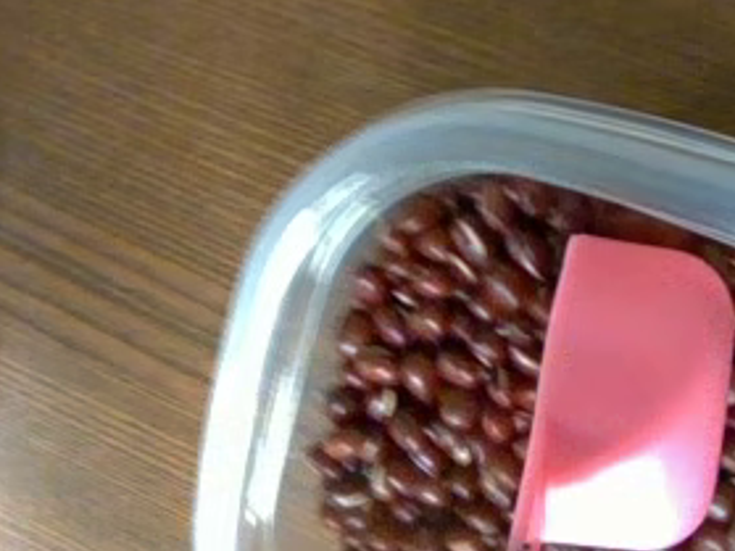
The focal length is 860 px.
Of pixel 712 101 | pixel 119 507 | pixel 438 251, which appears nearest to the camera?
pixel 438 251

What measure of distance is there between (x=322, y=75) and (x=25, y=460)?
0.15 m

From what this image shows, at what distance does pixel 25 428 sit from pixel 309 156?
0.13 meters

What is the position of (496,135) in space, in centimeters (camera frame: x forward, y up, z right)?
(11.1, 1.8, 1.7)

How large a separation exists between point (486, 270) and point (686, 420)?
1.63 inches

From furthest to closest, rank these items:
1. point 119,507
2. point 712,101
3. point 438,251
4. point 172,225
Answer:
point 119,507, point 172,225, point 712,101, point 438,251

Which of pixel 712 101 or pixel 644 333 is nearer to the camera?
pixel 644 333

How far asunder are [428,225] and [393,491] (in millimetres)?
51

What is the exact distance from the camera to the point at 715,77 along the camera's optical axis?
164 millimetres

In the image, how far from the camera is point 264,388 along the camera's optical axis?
0.452ft

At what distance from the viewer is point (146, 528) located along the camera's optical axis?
258 mm

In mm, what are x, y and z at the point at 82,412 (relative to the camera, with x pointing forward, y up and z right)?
(257, -39, -78)

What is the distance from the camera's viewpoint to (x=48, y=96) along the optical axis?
23.6 centimetres

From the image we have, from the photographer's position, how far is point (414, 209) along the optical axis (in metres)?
0.13

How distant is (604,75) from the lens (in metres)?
0.17

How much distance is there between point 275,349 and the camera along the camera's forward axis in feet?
0.44

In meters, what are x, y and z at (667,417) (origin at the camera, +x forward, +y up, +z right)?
(0.112, -0.019, 0.041)

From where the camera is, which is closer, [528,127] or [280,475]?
[528,127]

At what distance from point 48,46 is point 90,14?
1.6cm

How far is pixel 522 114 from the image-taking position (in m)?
0.11

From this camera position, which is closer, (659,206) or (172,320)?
(659,206)

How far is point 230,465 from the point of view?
142 mm

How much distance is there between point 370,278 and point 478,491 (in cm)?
4.3
